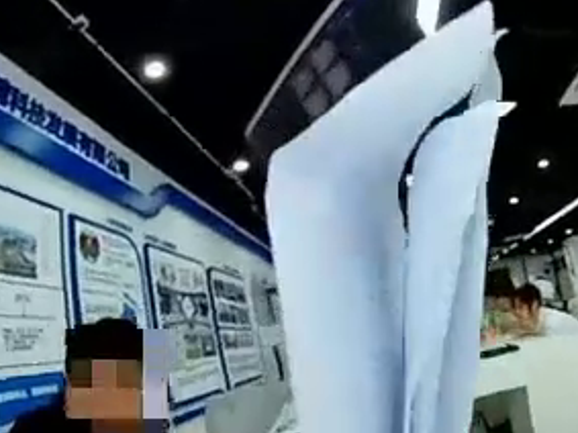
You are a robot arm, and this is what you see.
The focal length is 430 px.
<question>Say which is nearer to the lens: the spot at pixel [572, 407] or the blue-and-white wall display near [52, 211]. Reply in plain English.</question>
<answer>It's the spot at pixel [572, 407].</answer>
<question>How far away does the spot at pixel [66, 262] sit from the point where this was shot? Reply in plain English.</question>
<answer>Depth: 1.97 m.</answer>
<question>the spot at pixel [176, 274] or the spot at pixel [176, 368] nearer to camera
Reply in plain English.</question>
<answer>Closer: the spot at pixel [176, 368]</answer>
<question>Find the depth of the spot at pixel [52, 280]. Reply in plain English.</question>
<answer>It's about 1.82 m away.</answer>
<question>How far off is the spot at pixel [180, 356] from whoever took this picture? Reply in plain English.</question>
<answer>2.84 m.</answer>
